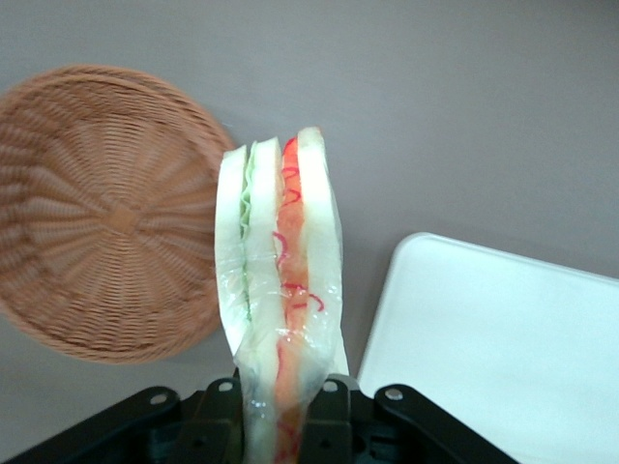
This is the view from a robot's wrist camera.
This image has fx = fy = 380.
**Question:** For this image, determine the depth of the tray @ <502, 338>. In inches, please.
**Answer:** 17.7 in

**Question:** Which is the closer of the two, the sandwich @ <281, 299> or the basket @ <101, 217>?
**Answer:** The sandwich

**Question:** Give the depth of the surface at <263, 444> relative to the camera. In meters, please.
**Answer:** 0.111 m

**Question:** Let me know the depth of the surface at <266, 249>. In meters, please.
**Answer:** 0.135 m

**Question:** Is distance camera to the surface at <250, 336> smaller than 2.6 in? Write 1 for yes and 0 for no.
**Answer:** 0

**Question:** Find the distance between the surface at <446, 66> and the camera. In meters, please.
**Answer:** 0.398 m

